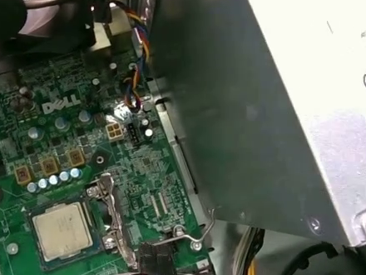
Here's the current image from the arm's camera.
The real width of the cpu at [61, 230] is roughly 3.2 centimetres.
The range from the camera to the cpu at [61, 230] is 21.5 centimetres.
